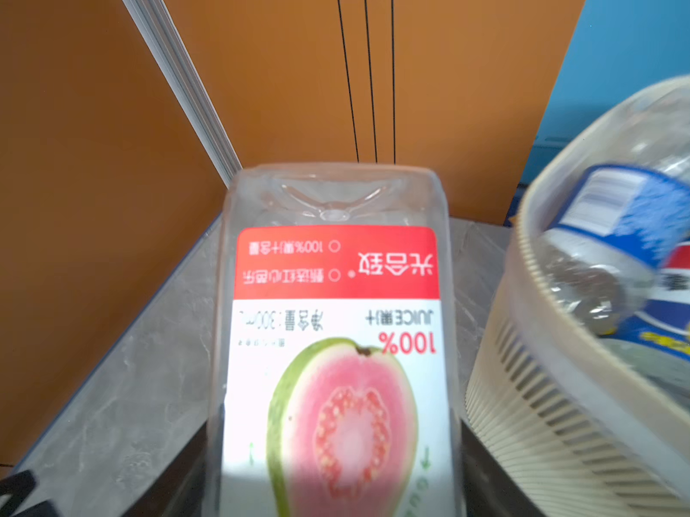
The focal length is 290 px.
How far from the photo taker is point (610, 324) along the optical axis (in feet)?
0.58

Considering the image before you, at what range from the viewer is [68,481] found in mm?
393

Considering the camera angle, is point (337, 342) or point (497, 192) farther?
point (497, 192)

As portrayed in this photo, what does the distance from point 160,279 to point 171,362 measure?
0.20 m

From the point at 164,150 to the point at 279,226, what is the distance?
24.45 inches

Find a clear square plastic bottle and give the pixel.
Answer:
(335, 313)

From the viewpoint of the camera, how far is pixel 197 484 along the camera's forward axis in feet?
0.22

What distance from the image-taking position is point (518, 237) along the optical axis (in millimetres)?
152

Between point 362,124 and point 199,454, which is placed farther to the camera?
point 362,124

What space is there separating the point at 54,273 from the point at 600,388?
632mm

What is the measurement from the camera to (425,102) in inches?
17.14

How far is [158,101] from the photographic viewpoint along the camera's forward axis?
0.53 m

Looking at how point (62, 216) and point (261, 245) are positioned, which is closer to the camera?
point (261, 245)

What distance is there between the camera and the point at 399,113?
464mm

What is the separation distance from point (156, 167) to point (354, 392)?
2.094ft

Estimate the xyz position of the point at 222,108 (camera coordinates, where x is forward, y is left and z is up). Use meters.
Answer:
(0.596, 0.260, 0.297)

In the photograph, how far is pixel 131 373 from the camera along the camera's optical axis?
0.47 m

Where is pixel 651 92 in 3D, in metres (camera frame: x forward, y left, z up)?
(0.203, -0.207, 0.105)
